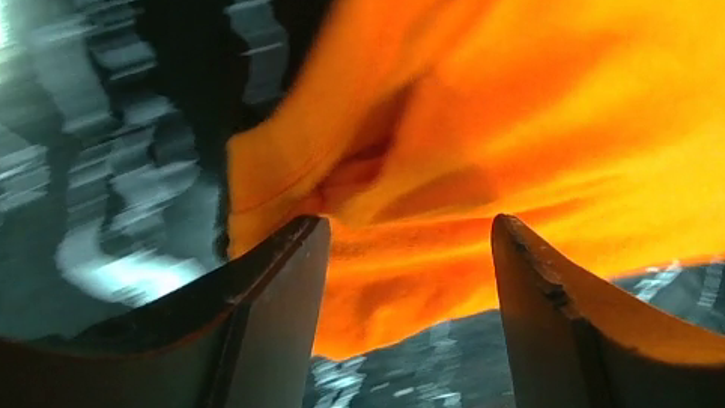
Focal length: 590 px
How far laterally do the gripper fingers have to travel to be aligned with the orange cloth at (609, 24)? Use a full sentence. Lining my fingers up with the orange cloth takes a sideways move of 5.2 cm right.
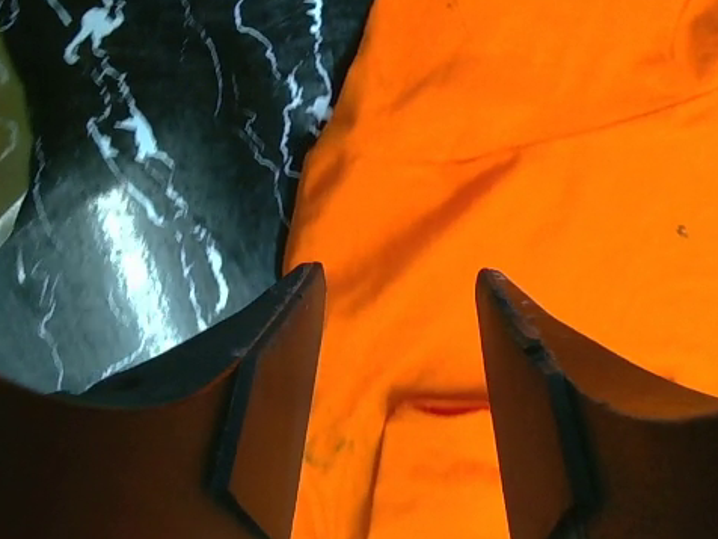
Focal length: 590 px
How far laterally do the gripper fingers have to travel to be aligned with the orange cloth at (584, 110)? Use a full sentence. Lining my fingers up with the orange cloth takes a sideways move of 7.8 cm right.
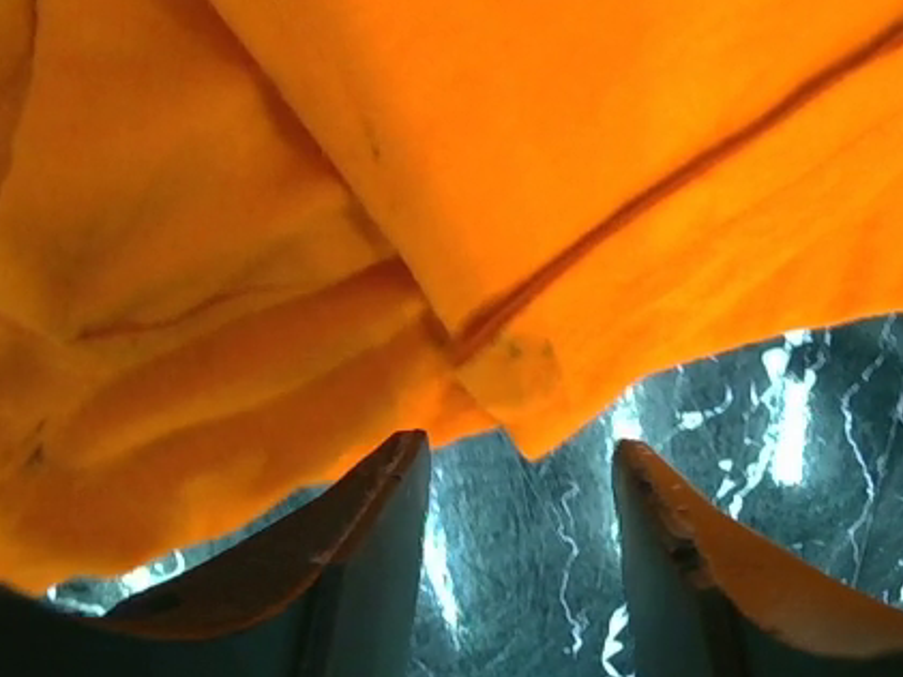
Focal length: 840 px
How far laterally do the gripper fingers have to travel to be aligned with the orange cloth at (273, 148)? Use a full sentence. Lining my fingers up with the orange cloth takes a sideways move of 3.5 cm left.
